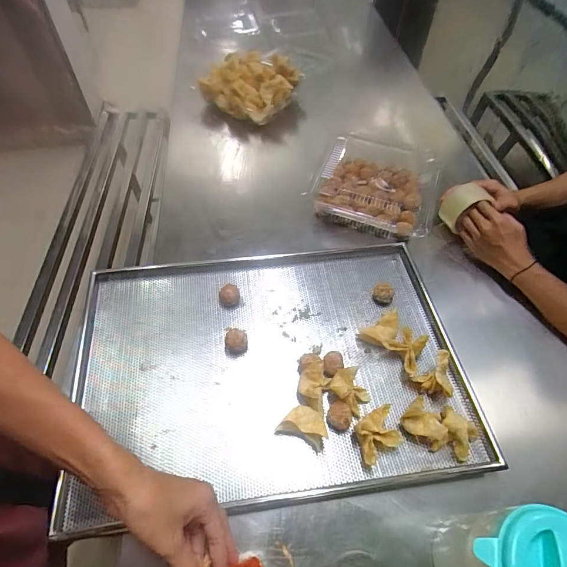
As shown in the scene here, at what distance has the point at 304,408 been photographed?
552 mm

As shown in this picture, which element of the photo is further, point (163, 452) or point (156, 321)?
point (156, 321)

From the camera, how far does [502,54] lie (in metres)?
2.05

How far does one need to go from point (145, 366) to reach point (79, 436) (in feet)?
0.80

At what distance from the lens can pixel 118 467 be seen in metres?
0.35

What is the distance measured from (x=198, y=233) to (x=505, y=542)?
0.69 m

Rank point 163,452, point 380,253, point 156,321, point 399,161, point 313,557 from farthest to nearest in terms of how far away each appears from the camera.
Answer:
point 399,161
point 380,253
point 156,321
point 163,452
point 313,557

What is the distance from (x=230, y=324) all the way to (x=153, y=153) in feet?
3.50

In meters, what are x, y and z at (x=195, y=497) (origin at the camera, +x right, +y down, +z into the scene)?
(-0.094, 0.228, 0.384)

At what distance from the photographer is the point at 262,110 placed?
95.1cm

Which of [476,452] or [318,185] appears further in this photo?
[318,185]

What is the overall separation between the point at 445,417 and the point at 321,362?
0.645 feet

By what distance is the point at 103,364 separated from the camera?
1.925 ft

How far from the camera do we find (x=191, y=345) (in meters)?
0.62

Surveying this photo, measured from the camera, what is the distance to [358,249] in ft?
2.38

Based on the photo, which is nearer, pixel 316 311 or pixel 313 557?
pixel 313 557

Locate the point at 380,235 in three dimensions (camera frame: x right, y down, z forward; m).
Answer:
(0.211, -0.104, 0.781)

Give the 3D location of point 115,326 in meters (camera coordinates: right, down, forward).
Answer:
(-0.300, 0.076, 0.632)

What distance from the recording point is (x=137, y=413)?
550 millimetres

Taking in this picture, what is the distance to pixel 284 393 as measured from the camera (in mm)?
582

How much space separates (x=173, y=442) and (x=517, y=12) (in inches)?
100.85

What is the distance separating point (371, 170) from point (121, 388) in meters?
0.70

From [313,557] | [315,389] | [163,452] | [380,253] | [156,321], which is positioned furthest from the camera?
[380,253]
